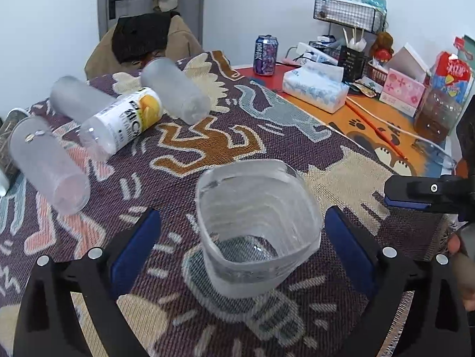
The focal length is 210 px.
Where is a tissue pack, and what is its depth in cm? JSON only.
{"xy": [314, 88], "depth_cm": 43.6}
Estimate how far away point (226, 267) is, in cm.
8.2
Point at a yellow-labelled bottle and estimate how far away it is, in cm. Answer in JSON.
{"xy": [122, 125], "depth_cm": 25.5}
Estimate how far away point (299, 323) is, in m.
0.131
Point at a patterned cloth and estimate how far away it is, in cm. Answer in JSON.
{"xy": [207, 149], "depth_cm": 29.9}
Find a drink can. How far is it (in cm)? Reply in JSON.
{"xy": [265, 55], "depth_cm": 54.9}
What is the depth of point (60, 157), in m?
0.183
